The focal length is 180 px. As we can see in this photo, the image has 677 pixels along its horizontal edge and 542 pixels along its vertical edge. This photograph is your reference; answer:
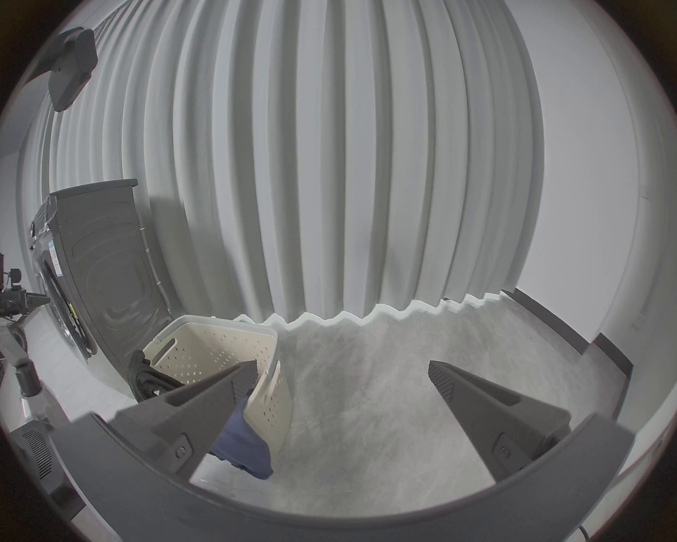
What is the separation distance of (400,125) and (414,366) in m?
1.043

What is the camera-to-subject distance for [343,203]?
2.584ft

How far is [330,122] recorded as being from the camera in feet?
1.974

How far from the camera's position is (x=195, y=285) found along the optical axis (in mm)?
849

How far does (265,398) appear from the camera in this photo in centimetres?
31.9

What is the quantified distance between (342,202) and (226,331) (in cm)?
66.3

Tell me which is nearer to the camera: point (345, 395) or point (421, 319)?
point (345, 395)

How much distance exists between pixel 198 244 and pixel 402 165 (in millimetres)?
992

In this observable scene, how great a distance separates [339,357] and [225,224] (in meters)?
0.797

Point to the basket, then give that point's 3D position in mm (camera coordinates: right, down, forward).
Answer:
(211, 346), at (-414, 247, 497)

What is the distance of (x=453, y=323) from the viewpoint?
3.025 ft

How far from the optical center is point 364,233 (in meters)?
0.798

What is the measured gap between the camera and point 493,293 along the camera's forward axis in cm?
109.0

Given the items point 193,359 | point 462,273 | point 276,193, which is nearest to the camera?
point 193,359

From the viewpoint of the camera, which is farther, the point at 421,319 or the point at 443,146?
the point at 421,319

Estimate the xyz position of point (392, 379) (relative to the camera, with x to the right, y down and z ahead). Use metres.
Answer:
(0.212, 0.429, 0.648)

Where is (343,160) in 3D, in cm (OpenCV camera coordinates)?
(2.1, -46.7, 70.8)

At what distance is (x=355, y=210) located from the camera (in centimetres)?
77.9

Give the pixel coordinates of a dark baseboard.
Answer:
(558,321)
